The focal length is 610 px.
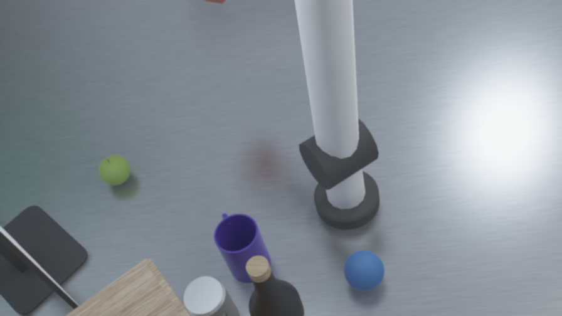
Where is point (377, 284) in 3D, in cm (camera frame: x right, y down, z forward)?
(16.4, 21.4, 103.2)

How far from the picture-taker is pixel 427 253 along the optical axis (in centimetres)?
108.8

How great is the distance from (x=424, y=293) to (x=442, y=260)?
0.231ft

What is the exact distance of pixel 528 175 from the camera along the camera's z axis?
1.15 m

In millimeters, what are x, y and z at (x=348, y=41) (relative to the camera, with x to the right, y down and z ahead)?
(89, -154, 802)

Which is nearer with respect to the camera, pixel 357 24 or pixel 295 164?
pixel 295 164

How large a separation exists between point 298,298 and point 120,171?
57.5 cm

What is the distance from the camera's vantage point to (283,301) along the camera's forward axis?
0.84 meters

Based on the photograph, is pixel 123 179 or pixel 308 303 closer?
pixel 308 303

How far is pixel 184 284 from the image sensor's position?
1140mm

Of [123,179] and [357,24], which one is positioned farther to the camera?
[357,24]

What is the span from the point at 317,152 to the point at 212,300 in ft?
0.96

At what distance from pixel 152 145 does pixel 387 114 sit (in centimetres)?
52.6

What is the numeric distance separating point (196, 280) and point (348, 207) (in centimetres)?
31.1

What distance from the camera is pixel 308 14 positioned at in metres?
0.75

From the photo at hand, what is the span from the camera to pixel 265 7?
1.60 m

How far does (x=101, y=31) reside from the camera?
167.5 centimetres

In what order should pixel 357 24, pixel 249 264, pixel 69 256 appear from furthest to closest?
pixel 357 24 > pixel 69 256 > pixel 249 264

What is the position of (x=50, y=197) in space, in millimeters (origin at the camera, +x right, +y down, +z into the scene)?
(-504, 87, 1336)

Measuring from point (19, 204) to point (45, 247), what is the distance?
0.529 ft

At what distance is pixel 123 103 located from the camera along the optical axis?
1.48 metres

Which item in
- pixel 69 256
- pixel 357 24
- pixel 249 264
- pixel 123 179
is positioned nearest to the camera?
pixel 249 264

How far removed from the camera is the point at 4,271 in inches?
48.21
